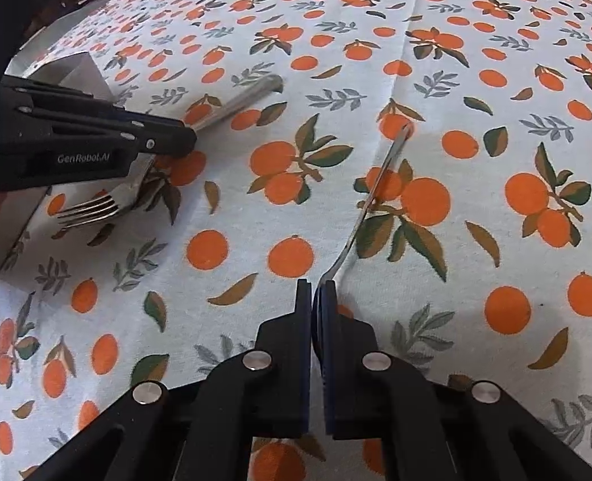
Operator: How far is the grey tray at (73, 73) from me, looking through this camera? A rough figure will do.
Robot: ~9 inches
Operator: Is it point (276, 58) or point (186, 312) that's farther from the camera?
Robot: point (276, 58)
Operator: depth of point (183, 265)
A rough figure will do.
Robot: ~7 inches
Operator: Using depth, how far is the grey tray at (73, 73) from point (183, 265)? A rough figure will do.
Robot: ~8 inches
Operator: How far is point (452, 175) from me, looking through this camera? A rough figure will do.
Robot: ~6 inches
Operator: Distance of point (414, 212) from the lens? A rough figure will do.
Robot: ~6 inches
Operator: Distance of point (48, 154) from the lens? A rough figure will do.
Robot: ~4 inches
